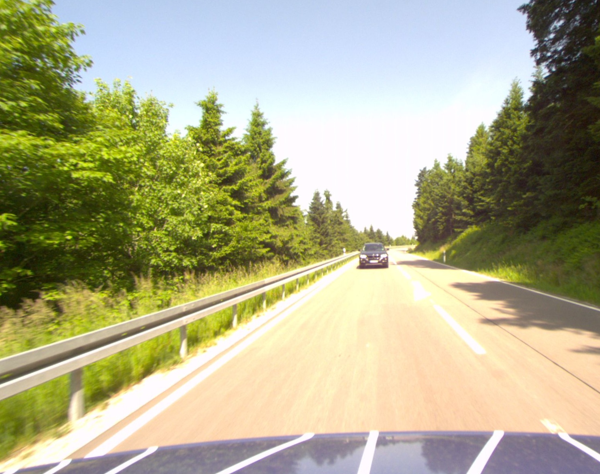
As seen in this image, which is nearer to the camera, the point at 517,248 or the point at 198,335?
the point at 198,335

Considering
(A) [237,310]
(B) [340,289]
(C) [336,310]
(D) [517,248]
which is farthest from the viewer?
(D) [517,248]

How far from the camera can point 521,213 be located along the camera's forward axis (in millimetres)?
24677

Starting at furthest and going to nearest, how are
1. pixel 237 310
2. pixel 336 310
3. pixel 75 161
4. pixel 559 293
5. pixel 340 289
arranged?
pixel 340 289, pixel 559 293, pixel 336 310, pixel 75 161, pixel 237 310

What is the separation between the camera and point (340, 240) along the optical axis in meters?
76.0

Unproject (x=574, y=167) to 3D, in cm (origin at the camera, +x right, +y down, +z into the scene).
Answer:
(1326, -341, 1568)

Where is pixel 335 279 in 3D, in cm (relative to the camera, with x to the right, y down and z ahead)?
(189, 210, 1828)

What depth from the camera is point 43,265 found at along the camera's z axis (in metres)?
11.9

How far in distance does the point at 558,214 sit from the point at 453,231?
95.4ft

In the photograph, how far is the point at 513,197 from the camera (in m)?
26.8

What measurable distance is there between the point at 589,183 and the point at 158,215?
20143 millimetres

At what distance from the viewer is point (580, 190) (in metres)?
15.4

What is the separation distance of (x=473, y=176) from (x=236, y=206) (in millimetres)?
28334

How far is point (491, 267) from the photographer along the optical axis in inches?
741

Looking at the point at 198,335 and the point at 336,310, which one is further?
the point at 336,310

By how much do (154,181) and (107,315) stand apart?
45.5 feet

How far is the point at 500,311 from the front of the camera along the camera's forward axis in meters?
7.89

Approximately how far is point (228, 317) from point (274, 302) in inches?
116

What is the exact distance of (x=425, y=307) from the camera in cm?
904

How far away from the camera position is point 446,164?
53.6m

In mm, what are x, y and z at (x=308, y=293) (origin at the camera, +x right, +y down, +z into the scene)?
(406, 2066, 13556)

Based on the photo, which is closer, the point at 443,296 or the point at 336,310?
the point at 336,310

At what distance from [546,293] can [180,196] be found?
17.5m
